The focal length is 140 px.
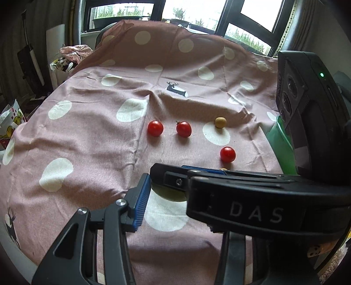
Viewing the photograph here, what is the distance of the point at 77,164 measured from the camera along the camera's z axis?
166 millimetres

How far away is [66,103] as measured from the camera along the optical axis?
23.7 cm

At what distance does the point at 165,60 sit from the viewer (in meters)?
0.47

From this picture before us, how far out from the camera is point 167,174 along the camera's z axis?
93 mm

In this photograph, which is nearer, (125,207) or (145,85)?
(125,207)

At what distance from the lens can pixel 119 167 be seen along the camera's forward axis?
6.31 inches

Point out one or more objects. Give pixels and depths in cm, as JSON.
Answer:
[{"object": "green container", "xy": [282, 151], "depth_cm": 21.2}, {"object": "green fruit", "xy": [169, 195], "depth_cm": 10.4}]

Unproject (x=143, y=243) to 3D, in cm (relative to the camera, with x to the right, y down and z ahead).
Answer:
(-3.3, 10.0, 10.3)

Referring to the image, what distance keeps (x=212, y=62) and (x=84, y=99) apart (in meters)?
0.48

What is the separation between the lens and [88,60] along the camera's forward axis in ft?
1.26

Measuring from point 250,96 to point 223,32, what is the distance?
88.5cm

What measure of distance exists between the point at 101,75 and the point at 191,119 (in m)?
0.32

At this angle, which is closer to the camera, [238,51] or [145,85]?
[145,85]

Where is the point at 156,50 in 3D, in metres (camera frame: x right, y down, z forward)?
(-0.079, -0.377, 0.451)

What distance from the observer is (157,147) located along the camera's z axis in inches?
8.91

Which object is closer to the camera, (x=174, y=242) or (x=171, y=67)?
(x=174, y=242)

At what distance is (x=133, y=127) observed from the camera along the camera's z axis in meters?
0.20

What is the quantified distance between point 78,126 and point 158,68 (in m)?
0.37
